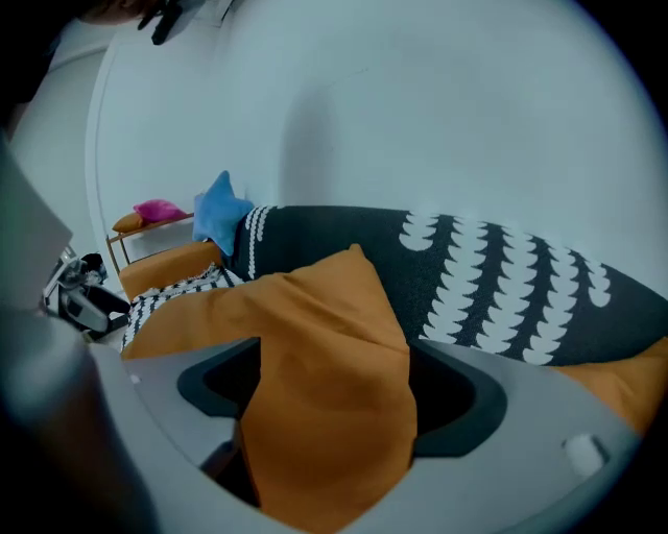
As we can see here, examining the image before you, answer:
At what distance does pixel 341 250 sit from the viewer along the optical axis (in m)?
0.274

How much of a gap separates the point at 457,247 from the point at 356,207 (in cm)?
18.3

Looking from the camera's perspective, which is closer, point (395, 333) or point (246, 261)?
point (395, 333)

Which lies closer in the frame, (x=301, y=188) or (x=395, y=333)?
(x=395, y=333)

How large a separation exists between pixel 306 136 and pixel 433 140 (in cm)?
29.3

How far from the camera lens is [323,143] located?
0.980 feet

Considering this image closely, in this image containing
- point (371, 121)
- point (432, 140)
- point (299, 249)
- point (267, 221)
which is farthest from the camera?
point (267, 221)

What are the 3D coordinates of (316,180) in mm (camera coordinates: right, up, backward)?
(-42, 199, -345)

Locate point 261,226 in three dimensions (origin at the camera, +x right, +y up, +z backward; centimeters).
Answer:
(-23.8, 12.6, -48.1)

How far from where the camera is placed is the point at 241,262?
603 millimetres

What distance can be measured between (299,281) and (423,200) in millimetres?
219

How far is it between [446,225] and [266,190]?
1.771 feet

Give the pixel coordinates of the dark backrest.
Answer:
(501, 271)

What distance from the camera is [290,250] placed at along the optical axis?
0.374 meters

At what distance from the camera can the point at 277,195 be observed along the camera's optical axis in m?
0.464

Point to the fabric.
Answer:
(313, 313)

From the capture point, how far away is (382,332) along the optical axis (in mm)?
169

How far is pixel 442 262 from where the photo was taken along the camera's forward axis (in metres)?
0.176

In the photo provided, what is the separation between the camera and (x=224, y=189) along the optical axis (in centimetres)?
55.0
